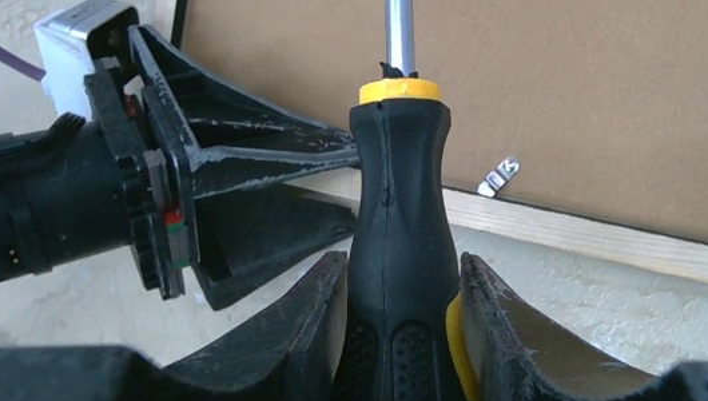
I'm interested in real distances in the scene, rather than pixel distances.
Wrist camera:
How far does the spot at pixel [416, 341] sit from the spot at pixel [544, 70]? Best guess: 17.6 centimeters.
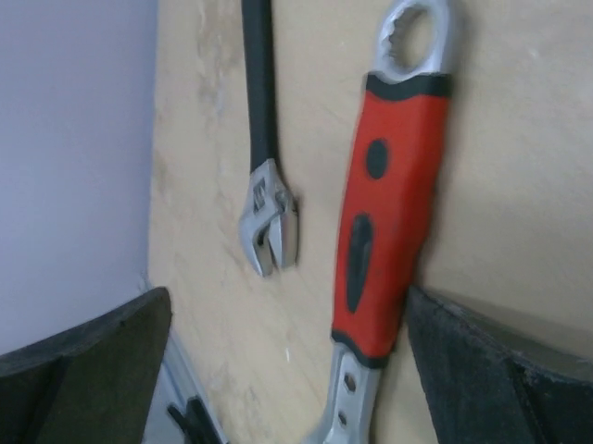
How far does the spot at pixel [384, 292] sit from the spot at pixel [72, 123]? Best guess: 37.6 centimeters.
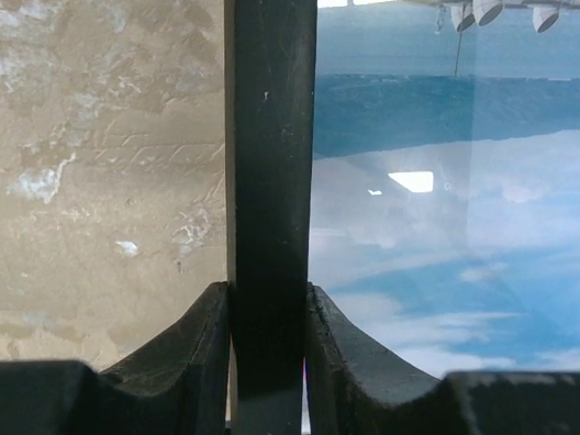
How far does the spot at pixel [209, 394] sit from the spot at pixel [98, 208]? Best guess: 14.9 centimeters.
